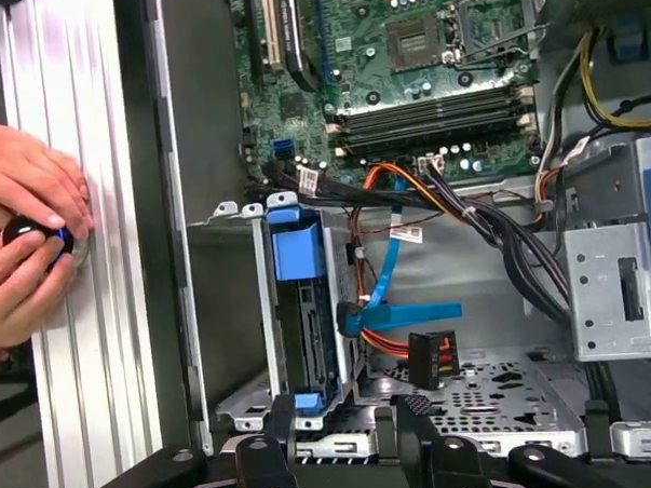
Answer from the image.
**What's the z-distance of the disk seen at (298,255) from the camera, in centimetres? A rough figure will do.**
23 cm

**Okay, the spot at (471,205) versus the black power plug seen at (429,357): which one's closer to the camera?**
the black power plug seen at (429,357)

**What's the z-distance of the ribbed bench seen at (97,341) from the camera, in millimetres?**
455 mm

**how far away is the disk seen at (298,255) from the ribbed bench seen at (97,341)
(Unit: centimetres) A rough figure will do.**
34 cm

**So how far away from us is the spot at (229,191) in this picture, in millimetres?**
331 mm

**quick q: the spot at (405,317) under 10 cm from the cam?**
no

